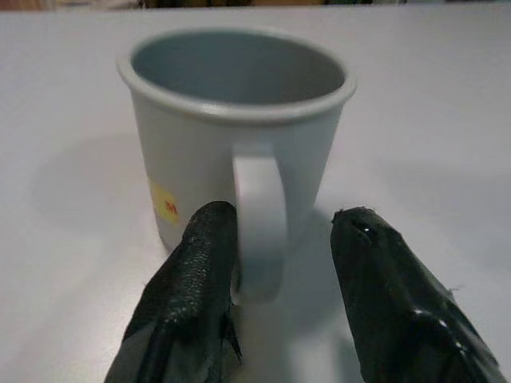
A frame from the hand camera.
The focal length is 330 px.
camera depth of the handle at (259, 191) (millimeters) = 88
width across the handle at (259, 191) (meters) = 0.012
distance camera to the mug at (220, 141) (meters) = 0.097
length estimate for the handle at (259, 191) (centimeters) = 4.7
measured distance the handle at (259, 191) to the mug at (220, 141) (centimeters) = 2.1
